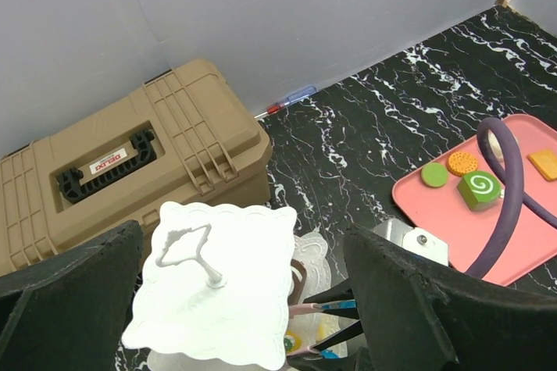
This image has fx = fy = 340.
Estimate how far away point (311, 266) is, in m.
0.547
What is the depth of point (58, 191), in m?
0.486
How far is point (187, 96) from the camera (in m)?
0.519
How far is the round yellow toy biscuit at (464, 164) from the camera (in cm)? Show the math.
Actual size ~ 5.0 cm
Opposite edges: (447, 164), (477, 164)
Size in the image = 477 - 447 = 30 px
Distance from the camera = focal length * actual size / size in the image = 340 * 5.0 / 30 = 56.7 cm
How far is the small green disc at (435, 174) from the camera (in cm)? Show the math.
Actual size ~ 4.5 cm
Opposite edges: (421, 174), (448, 174)
Size in the image = 448 - 421 = 27 px
Distance from the camera = focal length * actual size / size in the image = 340 * 4.5 / 27 = 56.7 cm
